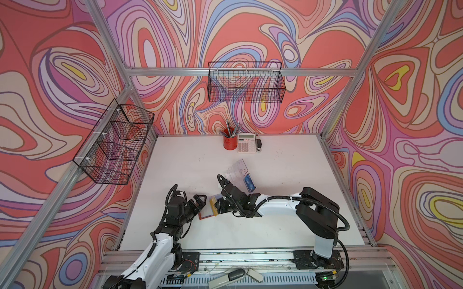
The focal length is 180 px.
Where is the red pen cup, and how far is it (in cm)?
(230, 137), 107.7 cm
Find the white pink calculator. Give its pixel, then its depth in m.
(246, 142), 1.176 m
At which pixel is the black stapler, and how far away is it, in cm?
(259, 143), 113.1 cm
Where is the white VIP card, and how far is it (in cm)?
(241, 162), 96.8 cm
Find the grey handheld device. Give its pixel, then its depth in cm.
(239, 272), 67.2 cm
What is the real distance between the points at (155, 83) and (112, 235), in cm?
80.0
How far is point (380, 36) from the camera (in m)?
0.792
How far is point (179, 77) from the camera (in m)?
0.970
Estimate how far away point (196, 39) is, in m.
0.841
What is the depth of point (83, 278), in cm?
65.0
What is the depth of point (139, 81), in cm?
97.6
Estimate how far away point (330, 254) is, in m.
0.615
